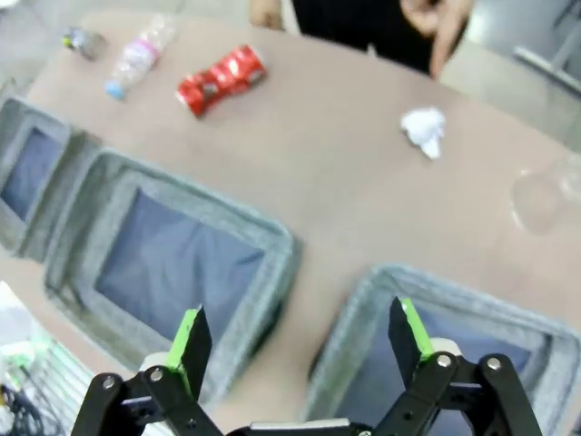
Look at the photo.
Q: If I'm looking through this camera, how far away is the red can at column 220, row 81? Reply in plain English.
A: That's 0.418 m.
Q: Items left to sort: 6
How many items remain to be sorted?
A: There are 6 items left to sort.
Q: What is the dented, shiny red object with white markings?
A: A crushed drink can
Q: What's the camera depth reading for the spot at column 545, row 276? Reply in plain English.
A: Approximately 0.338 m.
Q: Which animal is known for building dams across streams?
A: The beaver
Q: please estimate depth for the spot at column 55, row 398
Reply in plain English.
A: 0.535 m or so.
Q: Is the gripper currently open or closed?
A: Open
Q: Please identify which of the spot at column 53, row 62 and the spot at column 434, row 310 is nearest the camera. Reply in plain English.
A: The spot at column 434, row 310 is closer to the camera.
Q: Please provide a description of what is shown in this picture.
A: A robotic gripper is positioned above a table holding grey fabric bins, a crushed red can, a plastic bottle with a blue cap and a crumpled white item, with a person partly visible on the far side.
